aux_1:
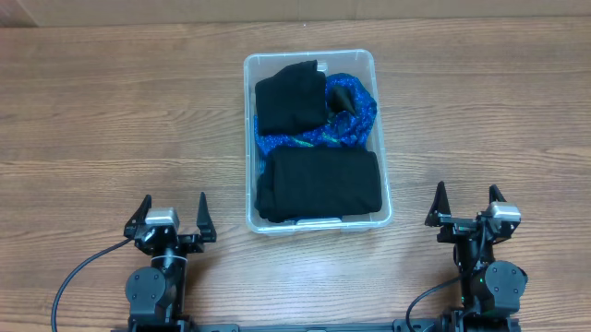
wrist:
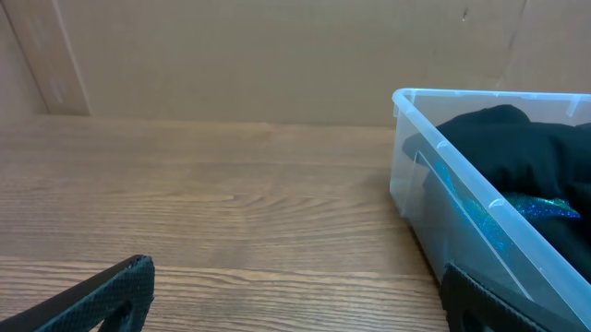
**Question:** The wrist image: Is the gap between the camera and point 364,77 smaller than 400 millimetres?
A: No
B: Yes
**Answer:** A: No

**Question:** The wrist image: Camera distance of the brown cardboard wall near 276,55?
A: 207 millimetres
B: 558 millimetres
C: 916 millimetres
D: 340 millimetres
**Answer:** B: 558 millimetres

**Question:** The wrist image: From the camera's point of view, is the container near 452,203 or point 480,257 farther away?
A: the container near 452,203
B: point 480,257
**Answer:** A: the container near 452,203

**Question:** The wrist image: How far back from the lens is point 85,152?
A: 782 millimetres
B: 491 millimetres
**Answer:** B: 491 millimetres

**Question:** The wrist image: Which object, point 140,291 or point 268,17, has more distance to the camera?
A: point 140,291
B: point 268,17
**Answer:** B: point 268,17

